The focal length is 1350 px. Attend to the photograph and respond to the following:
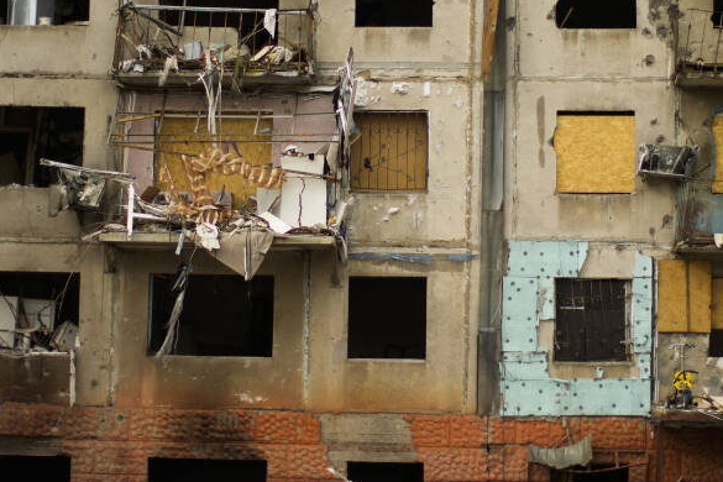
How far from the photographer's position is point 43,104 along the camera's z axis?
2358 centimetres

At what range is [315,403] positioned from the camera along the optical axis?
2303 cm

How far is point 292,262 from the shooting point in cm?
2318

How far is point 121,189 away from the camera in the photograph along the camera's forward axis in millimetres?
23061

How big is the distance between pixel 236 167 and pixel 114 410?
4601 mm

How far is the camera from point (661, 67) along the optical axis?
75.2ft

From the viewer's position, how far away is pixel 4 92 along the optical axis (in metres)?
23.7

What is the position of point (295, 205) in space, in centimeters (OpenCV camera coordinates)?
(-110, -60, 2290)

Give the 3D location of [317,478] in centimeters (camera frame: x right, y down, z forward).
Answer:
(-73, 394, 2285)

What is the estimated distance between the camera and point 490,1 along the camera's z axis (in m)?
22.7

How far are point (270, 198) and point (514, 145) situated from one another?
425cm

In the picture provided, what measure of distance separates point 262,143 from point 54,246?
4.03 m

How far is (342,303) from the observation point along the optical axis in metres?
23.1

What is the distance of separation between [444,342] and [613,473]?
3674 millimetres

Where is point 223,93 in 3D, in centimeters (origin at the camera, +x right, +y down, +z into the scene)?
(-238, -255, 2327)

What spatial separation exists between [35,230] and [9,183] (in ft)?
3.71

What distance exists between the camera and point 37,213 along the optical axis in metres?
23.6

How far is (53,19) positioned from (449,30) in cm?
729
